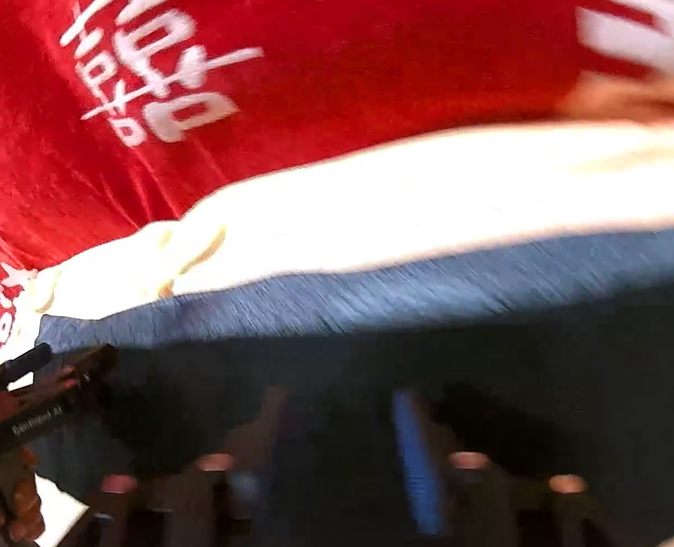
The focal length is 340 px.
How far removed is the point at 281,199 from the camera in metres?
0.241

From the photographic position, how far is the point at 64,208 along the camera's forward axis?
0.269 meters

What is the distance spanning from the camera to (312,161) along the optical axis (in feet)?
0.763

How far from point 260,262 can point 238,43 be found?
15.0 cm

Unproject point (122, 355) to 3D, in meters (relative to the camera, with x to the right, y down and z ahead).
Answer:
(-0.181, 0.064, 0.239)

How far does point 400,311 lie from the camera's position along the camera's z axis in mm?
168

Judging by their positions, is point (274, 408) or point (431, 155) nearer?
point (274, 408)

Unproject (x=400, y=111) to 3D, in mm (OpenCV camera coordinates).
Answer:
(38, -100, 188)

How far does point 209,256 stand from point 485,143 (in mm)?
226

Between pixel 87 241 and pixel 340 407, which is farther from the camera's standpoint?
pixel 87 241

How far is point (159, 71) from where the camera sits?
0.538 feet

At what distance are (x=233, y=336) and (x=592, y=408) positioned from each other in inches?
8.02

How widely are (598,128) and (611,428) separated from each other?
7.51 inches

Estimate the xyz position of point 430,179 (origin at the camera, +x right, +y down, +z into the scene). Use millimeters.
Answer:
(59, -61, 205)

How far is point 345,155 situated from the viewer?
22.7cm

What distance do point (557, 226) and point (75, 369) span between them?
30.1 centimetres

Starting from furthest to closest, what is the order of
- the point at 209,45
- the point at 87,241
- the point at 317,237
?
1. the point at 87,241
2. the point at 317,237
3. the point at 209,45

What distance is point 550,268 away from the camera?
0.150 metres

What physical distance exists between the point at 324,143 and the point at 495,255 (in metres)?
0.129

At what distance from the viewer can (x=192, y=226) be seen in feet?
0.869

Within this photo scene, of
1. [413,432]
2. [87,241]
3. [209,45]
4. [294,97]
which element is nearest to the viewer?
[413,432]

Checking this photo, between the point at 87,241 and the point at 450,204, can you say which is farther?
the point at 87,241

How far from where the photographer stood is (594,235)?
0.146 m
